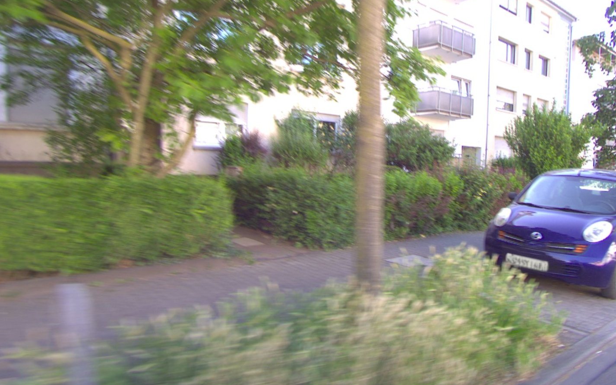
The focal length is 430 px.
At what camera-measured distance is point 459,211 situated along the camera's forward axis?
964 centimetres

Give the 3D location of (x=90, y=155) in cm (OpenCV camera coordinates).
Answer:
(-403, -67, 823)

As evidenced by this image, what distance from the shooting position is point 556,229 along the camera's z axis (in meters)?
5.13

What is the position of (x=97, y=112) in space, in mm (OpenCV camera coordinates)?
(-3592, -1325, 7533)

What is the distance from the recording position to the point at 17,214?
14.5ft

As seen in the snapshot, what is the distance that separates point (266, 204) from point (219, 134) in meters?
6.23

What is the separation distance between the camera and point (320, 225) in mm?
7128

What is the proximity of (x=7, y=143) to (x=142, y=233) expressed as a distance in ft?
23.2

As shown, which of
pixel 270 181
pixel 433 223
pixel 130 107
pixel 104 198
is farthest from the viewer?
pixel 433 223

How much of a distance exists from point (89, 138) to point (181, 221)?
4.03 meters

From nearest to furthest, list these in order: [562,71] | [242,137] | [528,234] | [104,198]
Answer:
[104,198] < [528,234] < [242,137] < [562,71]

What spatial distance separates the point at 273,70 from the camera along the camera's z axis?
506cm

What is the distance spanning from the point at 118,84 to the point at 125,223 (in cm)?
264

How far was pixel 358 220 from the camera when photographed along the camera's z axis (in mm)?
7649

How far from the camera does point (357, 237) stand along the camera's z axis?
25.2ft

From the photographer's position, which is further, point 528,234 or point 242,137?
point 242,137

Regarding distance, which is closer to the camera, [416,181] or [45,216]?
[45,216]

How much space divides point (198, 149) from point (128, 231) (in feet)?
26.5

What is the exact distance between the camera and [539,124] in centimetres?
1237

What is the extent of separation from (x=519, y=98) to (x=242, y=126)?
1970 cm

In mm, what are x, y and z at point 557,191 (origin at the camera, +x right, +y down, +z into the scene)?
(4215, -18, 7003)

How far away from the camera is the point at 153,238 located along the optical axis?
209 inches

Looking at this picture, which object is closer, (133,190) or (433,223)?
(133,190)
